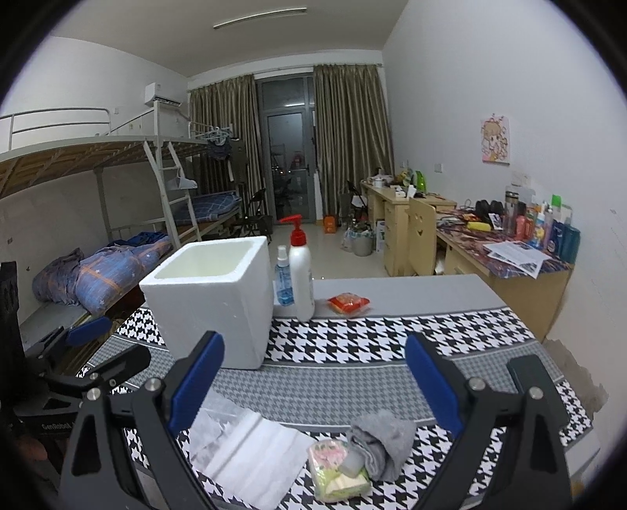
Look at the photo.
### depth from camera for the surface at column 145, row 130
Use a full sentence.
The distance from the camera to the surface at column 145, row 130 is 224 cm.

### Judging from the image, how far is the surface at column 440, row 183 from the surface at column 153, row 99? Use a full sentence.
The Euclidean distance from the surface at column 440, row 183 to the surface at column 153, row 99 measures 374 cm.

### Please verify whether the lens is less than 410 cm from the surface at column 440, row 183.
Yes

